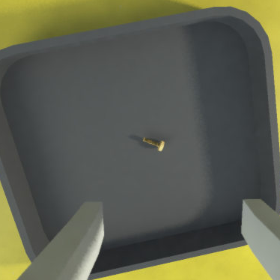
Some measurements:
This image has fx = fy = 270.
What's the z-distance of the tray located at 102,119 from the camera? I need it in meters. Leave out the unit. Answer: 0.243
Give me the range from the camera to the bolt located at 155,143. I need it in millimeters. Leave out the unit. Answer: 245
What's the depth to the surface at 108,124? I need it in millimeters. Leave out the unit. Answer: 245
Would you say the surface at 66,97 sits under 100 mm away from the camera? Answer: No.
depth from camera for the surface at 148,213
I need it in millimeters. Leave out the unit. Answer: 272
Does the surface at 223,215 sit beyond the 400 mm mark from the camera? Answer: No.
